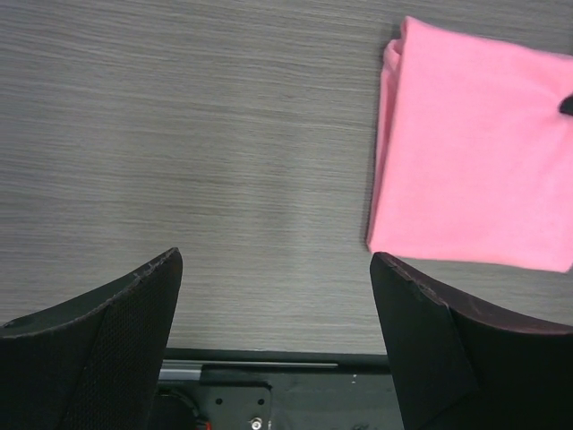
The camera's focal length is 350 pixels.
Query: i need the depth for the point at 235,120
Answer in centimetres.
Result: 32.5 cm
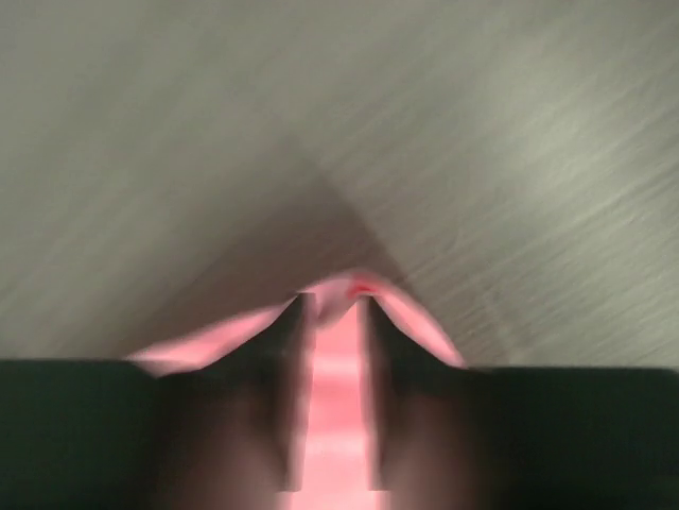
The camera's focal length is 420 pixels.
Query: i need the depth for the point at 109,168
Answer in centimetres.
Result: 32.7 cm
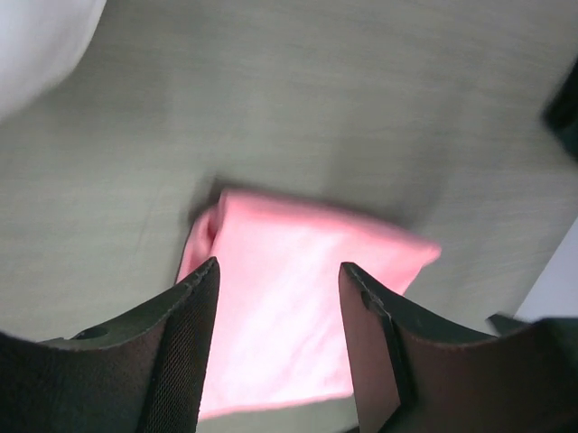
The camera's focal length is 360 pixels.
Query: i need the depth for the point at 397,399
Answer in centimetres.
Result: 7.3 cm
